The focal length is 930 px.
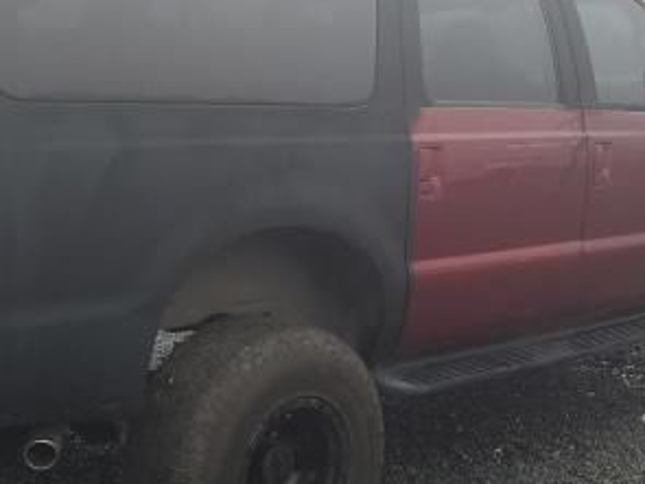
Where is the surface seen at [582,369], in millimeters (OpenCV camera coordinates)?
(1449, 706, 5301)

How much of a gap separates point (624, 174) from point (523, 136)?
675 millimetres

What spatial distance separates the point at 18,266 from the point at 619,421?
10.3 ft

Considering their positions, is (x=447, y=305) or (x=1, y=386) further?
(x=447, y=305)

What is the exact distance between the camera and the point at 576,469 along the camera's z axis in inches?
151

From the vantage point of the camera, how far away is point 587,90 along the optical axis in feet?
12.7

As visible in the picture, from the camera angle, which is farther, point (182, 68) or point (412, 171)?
point (412, 171)

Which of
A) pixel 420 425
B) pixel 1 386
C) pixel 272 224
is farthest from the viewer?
pixel 420 425

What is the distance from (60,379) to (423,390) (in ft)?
4.19

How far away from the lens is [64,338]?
2369mm

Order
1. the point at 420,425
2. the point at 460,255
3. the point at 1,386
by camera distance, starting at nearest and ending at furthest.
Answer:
the point at 1,386, the point at 460,255, the point at 420,425

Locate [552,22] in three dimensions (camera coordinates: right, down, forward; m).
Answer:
(0.93, -0.89, 3.83)

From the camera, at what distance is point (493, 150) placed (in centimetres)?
337

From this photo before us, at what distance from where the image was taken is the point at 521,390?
4860 millimetres

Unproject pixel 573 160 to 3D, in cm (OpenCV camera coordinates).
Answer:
(98, -32, 370)

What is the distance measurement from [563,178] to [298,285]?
1.21m

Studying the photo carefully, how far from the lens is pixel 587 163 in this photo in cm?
375

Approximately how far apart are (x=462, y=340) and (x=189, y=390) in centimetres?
129

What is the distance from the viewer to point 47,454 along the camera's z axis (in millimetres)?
2453

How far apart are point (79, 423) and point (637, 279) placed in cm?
257

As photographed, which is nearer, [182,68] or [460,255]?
[182,68]

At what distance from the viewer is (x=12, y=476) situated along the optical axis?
11.8 feet

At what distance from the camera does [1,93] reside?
225 cm
